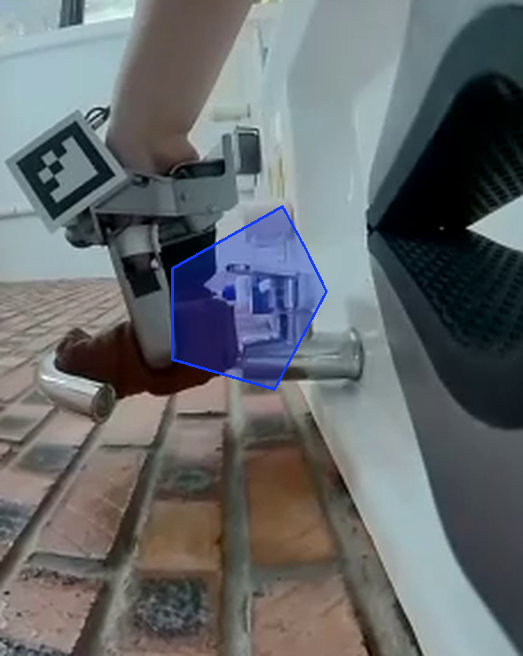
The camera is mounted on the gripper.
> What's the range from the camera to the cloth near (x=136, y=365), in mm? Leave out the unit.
239
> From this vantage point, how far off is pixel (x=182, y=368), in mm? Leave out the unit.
247
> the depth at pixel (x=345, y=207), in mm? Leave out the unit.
440
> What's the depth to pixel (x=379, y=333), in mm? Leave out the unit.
252
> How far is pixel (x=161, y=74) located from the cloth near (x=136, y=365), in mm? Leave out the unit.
205
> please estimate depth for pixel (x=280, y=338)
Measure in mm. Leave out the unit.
289
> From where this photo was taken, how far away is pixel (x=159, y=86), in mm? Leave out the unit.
187
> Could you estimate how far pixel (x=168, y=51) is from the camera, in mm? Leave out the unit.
175
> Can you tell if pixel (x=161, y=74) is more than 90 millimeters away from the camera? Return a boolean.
True
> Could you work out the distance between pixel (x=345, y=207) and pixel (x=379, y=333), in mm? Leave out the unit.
249
